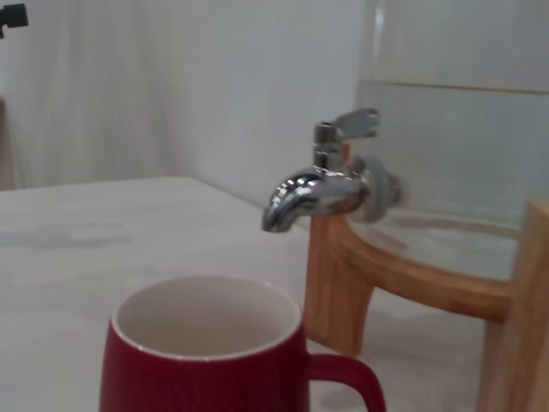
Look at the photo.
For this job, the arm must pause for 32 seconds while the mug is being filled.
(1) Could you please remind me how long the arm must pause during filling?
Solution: The arm must pause for 32 seconds.
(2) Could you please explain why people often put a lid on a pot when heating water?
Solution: A lid keeps heat and steam in, so the water heats up faster.
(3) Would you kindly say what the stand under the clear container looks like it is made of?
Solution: The stand looks like it is made of wood.
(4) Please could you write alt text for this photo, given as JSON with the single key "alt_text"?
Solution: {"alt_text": "A dark red mug with a pale interior near the metal tap of a clear drink dispenser on a white surface"}
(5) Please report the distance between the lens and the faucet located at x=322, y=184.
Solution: That's 0.246 m.
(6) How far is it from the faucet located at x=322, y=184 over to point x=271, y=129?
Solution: Roughly 0.396 m in a straight line.
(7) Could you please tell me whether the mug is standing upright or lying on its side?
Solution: Standing upright
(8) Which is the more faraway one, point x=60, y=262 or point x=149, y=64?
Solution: Point x=149, y=64 is further away.
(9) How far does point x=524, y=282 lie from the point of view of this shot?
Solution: Around 0.203 m.
